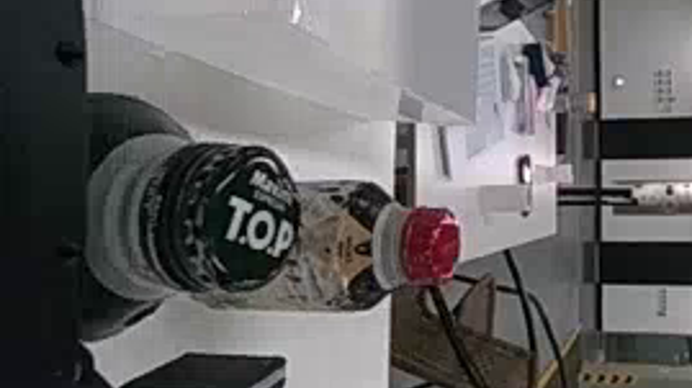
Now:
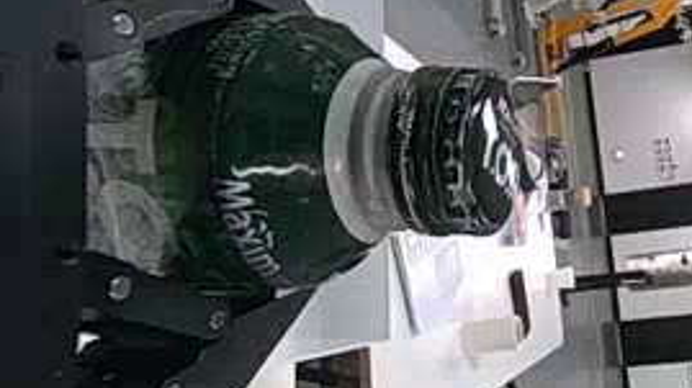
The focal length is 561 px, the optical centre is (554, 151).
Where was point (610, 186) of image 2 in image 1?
[607, 111]
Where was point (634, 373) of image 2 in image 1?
[607, 290]
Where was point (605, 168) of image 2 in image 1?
[604, 93]
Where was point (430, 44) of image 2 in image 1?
out of view
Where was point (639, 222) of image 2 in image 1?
[630, 150]
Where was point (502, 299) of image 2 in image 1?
[512, 177]
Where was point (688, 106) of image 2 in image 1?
out of view
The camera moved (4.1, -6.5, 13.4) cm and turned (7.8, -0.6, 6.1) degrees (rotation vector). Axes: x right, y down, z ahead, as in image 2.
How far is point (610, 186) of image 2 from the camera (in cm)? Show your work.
Match in image 1: (607, 111)
Lens distortion: small
With the camera's turn undone = (607, 111) rotated by (-7.8, 0.6, -6.1) degrees = (612, 182)
Parallax in y = 182 - 186 = -4 px, too small to triangulate
Depth: about 1046.3 cm
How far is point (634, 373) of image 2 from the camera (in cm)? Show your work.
Match in image 1: (607, 290)
Lens distortion: small
With the camera's turn undone = (607, 290) rotated by (-7.8, 0.6, -6.1) degrees = (635, 367)
Parallax in y = 367 - 373 = -6 px, too small to triangulate
Depth: about 974.0 cm
